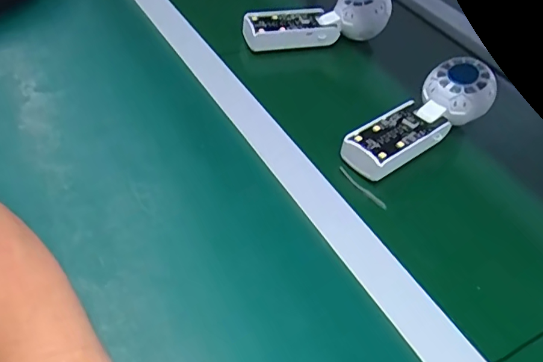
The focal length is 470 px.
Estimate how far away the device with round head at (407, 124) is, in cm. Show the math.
Edges: (348, 165), (491, 69)
Physical size ~ 16.0 cm
Size in the image = sqrt((491 - 348)**2 + (165 - 69)**2) = 172 px
Depth = focal length * physical size / size in the image = 470 * 16.0 / 172 = 43.7 cm
